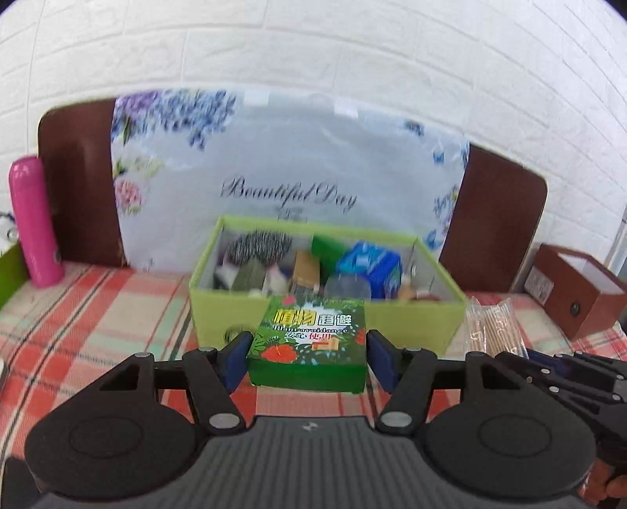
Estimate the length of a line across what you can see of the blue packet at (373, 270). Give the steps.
Physical size ≈ 7.2 cm
Endpoints: (341, 258), (400, 281)
Apparent size = √((400 − 341)² + (281 − 258)²) = 63 px
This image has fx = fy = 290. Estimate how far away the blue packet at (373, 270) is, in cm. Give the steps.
Distance = focal length × physical size ÷ apparent size = 290 × 7.2 ÷ 63 = 33.1 cm
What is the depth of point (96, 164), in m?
0.303
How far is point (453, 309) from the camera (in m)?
0.268
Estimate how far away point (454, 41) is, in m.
0.278
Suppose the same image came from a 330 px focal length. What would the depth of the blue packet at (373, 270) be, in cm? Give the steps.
Distance = focal length × physical size ÷ apparent size = 330 × 7.2 ÷ 63 = 37.7 cm
